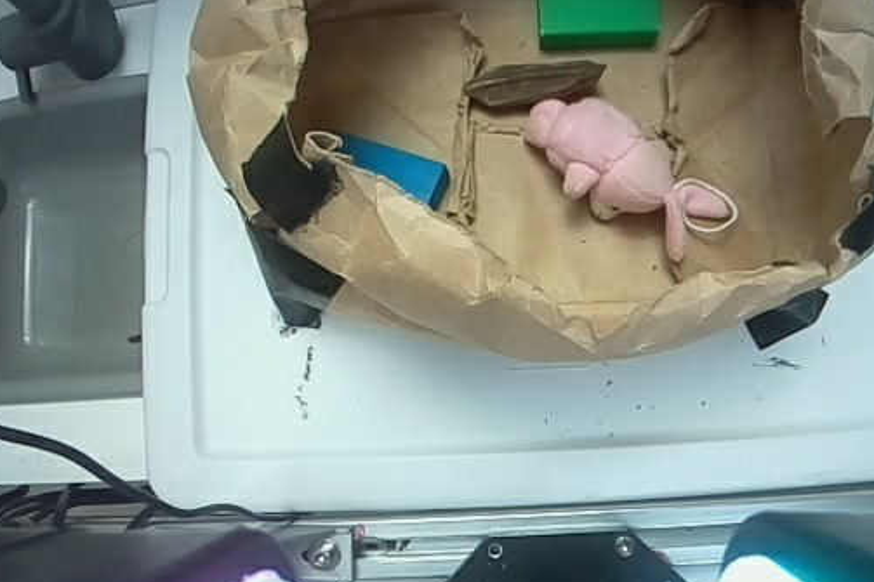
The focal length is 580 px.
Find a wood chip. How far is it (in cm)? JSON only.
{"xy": [537, 82], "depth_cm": 27.8}
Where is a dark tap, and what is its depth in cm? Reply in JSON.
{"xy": [47, 18], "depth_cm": 26.8}
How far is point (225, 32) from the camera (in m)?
0.193
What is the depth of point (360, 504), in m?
0.280
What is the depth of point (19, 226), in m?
0.319
